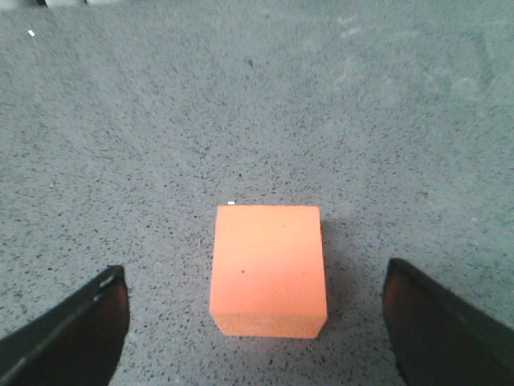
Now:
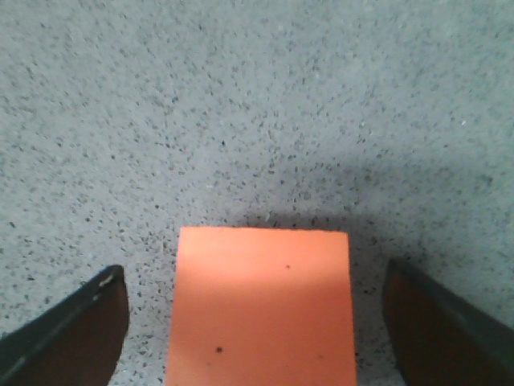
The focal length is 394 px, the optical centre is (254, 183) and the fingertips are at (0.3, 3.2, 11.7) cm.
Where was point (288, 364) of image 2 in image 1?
[284, 278]
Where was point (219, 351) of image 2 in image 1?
[243, 272]
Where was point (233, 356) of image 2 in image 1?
[251, 275]
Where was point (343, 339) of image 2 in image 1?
[317, 264]
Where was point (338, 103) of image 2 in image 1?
[318, 148]
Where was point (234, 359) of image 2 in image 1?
[251, 276]
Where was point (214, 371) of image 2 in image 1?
[240, 282]
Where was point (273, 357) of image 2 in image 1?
[275, 275]
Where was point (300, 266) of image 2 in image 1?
[290, 225]
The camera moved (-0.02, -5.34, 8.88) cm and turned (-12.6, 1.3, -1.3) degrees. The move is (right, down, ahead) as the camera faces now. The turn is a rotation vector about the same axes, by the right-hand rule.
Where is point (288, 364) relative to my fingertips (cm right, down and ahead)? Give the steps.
Same point in image 1: (284, 278)
Lens distortion: small
Without the rotation = (284, 278) rotated by (12.6, -1.3, 1.3) degrees = (273, 190)
Shift in y = 190 − 364 = -174 px
Pixels from centre = 190 − 183 = 7 px
Depth = (focal length × move down − pixels from centre × move ahead) ÷ shift = (394 × (-5.34) − 7 × 8.88) ÷ (-174) = (-2103.96 − 62.16) ÷ (-174) = -2166.12 ÷ (-174) = 12.4 cm
Right of the camera = (x − centre x) × depth ÷ focal length = (288 − 254) × 12.4 ÷ 394 = 1.1 cm
Down from the camera = (y − centre y) × depth ÷ focal length = (364 − 183) × 12.4 ÷ 394 = 5.7 cm
From the fingertips = (right, down, depth) − fingertips = (1.1, 5.7, 12.4) − (0.3, 3.2, 11.7) = (0.8, 2.5, 0.7) cm
Would closing now pinch that exact spot? no
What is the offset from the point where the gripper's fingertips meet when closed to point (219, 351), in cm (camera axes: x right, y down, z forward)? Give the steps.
Same point in image 1: (243, 272)
Lens distortion: small
Without the rotation = (243, 272) rotated by (12.6, -1.3, 1.3) degrees = (233, 184)
Shift in y = 184 − 351 = -167 px
Pixels from centre = 184 − 183 = 1 px
Depth = (focal length × move down − pixels from centre × move ahead) ÷ shift = (394 × (-5.34) − 1 × 8.88) ÷ (-167) = (-2103.96 − 8.88) ÷ (-167) = -2112.84 ÷ (-167) = 12.7 cm
Right of the camera = (x − centre x) × depth ÷ focal length = (219 − 254) × 12.7 ÷ 394 = -1.1 cm
Down from the camera = (y − centre y) × depth ÷ focal length = (351 − 183) × 12.7 ÷ 394 = 5.4 cm
From the fingertips = (right, down, depth) − fingertips = (-1.1, 5.4, 12.7) − (0.3, 3.2, 11.7) = (-1.4, 2.2, 1.0) cm
Would closing now pinch that exact spot? no
